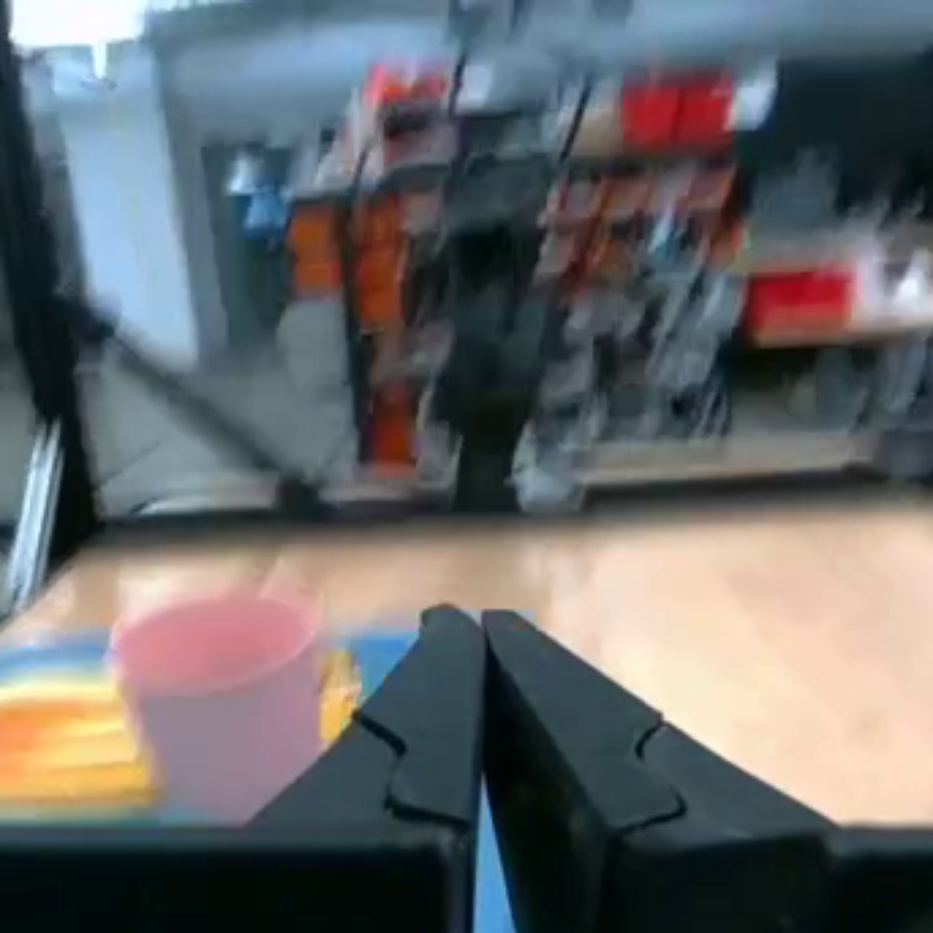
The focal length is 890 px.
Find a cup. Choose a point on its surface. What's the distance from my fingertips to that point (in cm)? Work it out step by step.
Where the fingertips would meet: at (472, 647), depth ≈ 10.9 cm
Cup: at (216, 654), depth ≈ 39.0 cm
Forward = object depth − fingertip depth = 39.0 − 10.9 = 28.1 cm
Right of the fingertips ≈ -8.6 cm
Down from the fingertips ≈ 5.1 cm
Straight-line distance = √(forward² + right² + down²) = √(28.1² + (-8.6)² + 5.1²) = 29.8 cm
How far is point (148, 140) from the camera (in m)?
4.206
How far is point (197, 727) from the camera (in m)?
0.324
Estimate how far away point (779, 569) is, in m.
0.623
